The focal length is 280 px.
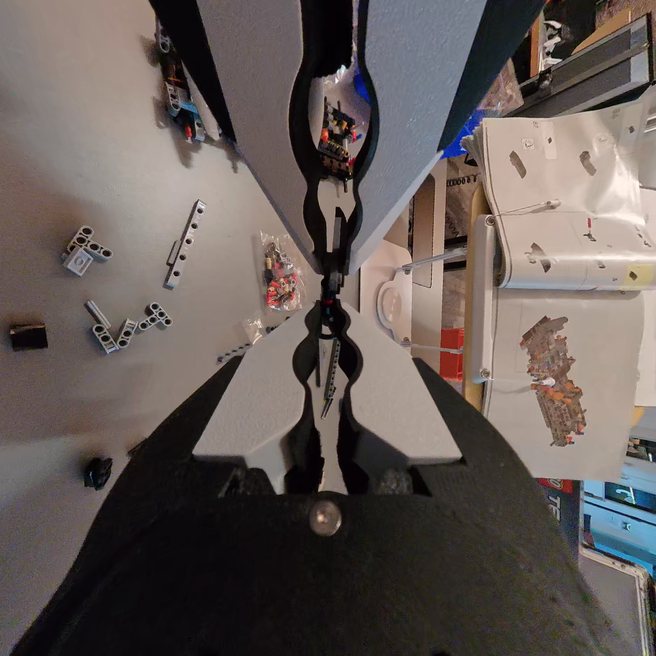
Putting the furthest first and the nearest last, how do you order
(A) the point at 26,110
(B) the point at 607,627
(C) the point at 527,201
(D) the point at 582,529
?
(D) the point at 582,529, (C) the point at 527,201, (A) the point at 26,110, (B) the point at 607,627

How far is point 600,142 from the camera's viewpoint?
13.89 inches

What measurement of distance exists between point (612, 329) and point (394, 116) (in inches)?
17.35

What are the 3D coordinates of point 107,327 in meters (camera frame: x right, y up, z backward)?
(-0.171, 0.000, -0.213)

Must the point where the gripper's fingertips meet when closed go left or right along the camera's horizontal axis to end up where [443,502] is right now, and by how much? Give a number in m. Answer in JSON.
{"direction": "right", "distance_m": 0.021}

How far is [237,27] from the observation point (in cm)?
6.5

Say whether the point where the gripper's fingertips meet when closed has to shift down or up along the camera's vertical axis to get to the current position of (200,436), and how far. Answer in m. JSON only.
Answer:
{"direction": "down", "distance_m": 0.041}

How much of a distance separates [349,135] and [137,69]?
24.4 centimetres

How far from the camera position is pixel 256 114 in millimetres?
79

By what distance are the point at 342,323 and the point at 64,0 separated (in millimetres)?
311

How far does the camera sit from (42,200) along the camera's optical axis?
19.0 cm

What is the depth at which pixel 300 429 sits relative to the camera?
7.1 cm

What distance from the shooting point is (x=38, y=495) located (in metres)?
0.19

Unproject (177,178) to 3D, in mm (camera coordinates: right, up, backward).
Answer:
(-137, 136, -250)

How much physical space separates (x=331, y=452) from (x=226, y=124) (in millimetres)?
405

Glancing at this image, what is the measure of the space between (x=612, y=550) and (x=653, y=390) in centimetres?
750.9

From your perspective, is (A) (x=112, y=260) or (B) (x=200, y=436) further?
(A) (x=112, y=260)

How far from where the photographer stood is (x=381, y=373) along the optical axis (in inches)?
3.42

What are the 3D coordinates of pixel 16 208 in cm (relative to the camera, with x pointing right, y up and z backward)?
(-20.5, 7.9, -18.2)

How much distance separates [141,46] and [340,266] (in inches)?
11.07

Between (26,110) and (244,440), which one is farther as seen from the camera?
(26,110)

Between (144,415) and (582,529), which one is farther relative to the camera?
(582,529)

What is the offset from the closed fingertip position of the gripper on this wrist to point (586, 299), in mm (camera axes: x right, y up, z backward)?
(324, 21, -193)

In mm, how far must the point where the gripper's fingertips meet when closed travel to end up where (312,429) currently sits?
264

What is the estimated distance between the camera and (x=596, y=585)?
0.58m

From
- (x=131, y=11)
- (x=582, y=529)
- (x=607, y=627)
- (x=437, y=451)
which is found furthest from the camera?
(x=582, y=529)

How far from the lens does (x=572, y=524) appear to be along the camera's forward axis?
39.8 centimetres
